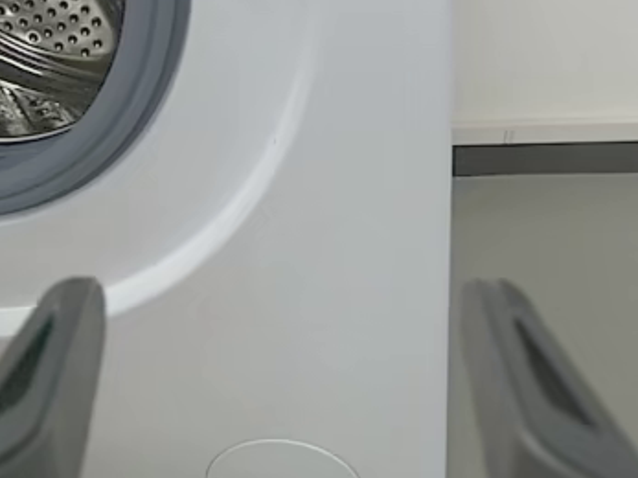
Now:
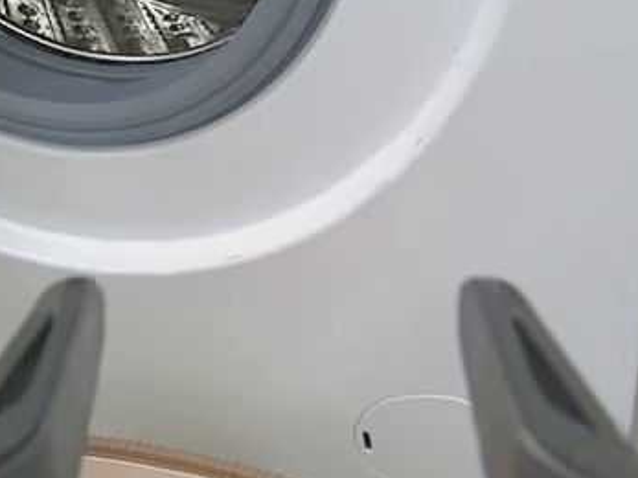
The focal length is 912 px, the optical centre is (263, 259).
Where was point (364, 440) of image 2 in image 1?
out of view
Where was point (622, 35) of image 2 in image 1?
[402, 119]
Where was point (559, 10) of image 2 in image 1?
[351, 98]
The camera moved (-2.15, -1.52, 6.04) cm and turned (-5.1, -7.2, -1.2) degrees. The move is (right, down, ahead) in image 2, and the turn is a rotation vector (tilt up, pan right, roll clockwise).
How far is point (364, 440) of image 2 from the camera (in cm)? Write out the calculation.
Match in image 1: out of view, so can't triangulate
Depth by eye ≈ 60.8 cm
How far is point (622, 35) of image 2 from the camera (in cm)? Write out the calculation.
Match in image 1: (402, 119)
Lens distortion: small
Without the rotation = (402, 119) rotated by (5.1, 7.2, 1.2) degrees = (530, 34)
Parallax in x = 530 - 622 = -92 px
Pixels from centre = 530 - 263 = 267 px
Depth = (focal length * move right - pixels from centre * move ahead) / parallax = (912 * (-2.15) - 267 * 6.04) / (-92) = (-1960.8 - 1612.68) / (-92) = -3573.48 / (-92) = 38.8 cm
